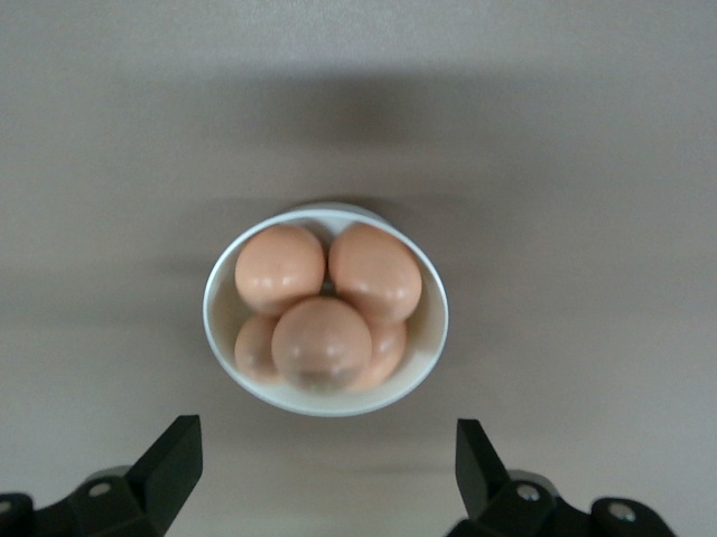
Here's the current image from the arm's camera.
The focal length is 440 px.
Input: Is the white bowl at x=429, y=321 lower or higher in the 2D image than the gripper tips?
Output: higher
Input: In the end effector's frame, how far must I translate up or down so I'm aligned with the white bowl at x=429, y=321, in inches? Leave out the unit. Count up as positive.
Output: 1.0
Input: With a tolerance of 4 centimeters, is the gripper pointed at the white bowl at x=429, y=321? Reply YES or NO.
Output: NO
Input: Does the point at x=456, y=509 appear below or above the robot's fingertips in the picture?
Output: below
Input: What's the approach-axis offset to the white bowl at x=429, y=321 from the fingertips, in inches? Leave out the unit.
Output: 2.5
